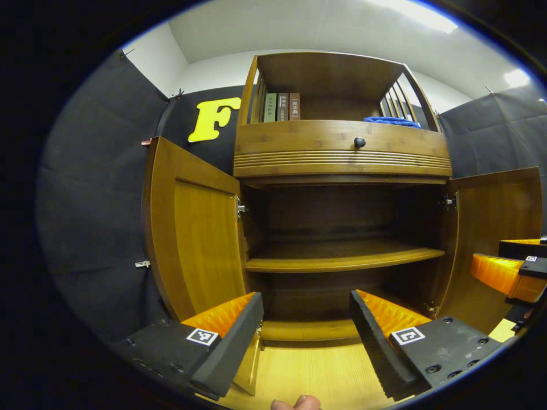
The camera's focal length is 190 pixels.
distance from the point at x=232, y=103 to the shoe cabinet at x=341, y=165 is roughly 88 centimeters
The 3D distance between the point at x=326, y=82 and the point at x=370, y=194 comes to 62 centimeters.
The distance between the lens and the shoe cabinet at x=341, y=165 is 37 centimeters.
